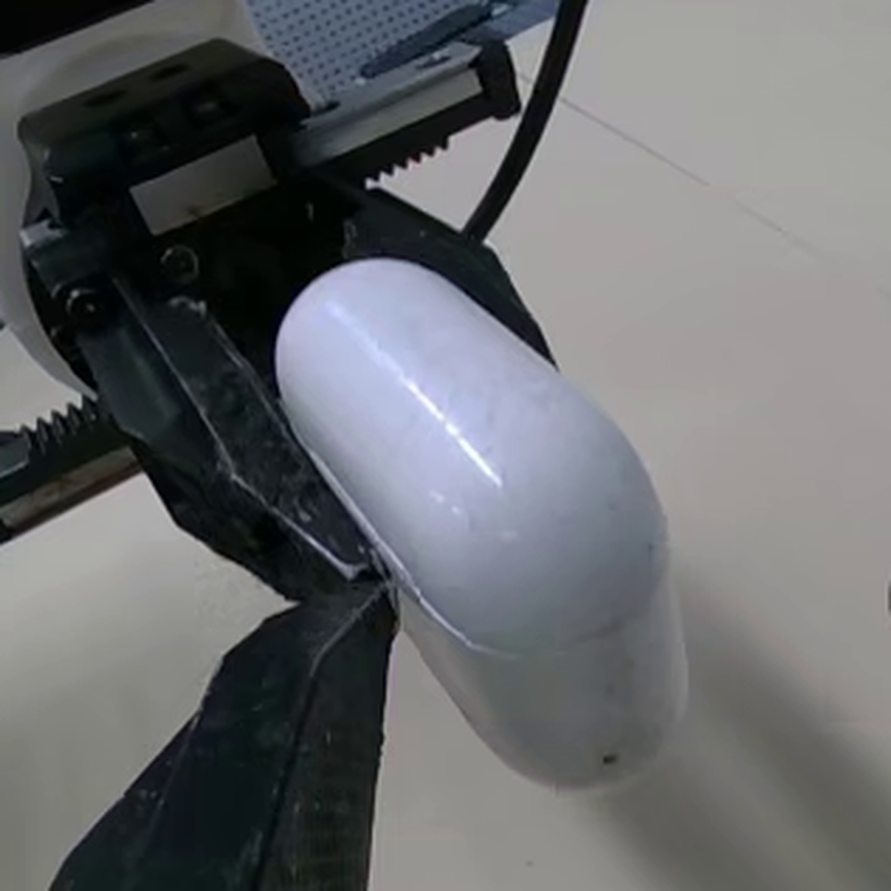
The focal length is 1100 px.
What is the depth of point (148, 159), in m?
0.15
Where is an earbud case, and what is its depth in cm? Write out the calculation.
Pixel: (475, 514)
Endpoints: (393, 572), (626, 441)
Span in pixels = √((626 - 393)² + (572 - 441)²) = 267 px
True span ≈ 2.2 cm
Distance = focal length × true span / span in pixels = 1100 × 2.2 / 267 = 9.1 cm
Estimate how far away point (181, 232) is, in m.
0.16
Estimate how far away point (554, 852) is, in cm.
27.1
